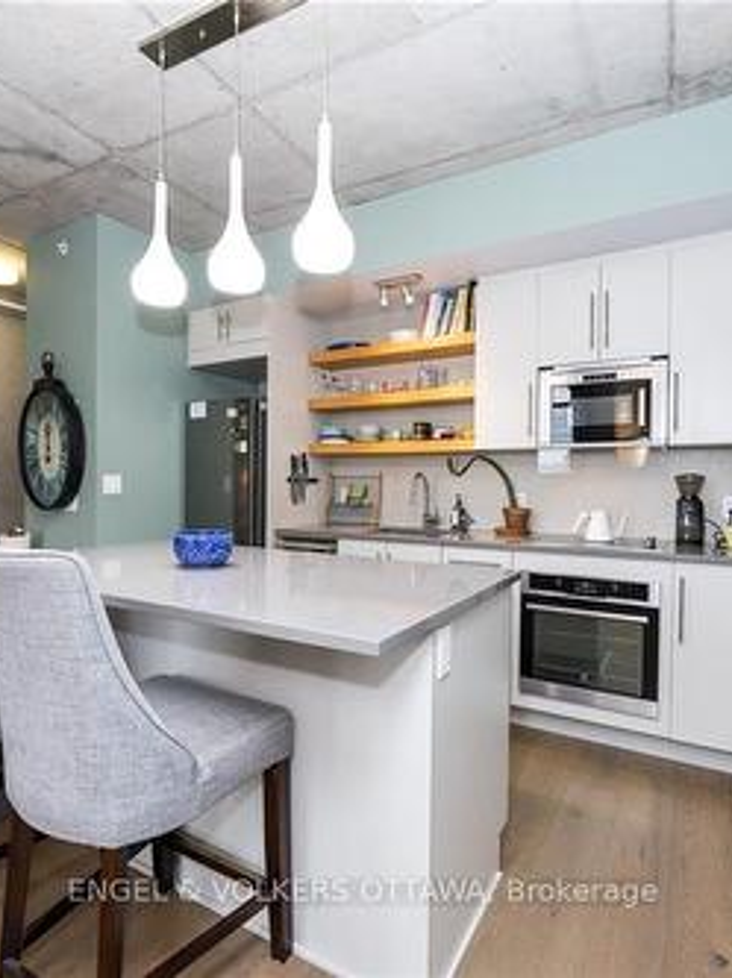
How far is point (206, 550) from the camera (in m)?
1.866
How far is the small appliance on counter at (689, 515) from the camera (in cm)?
281.2
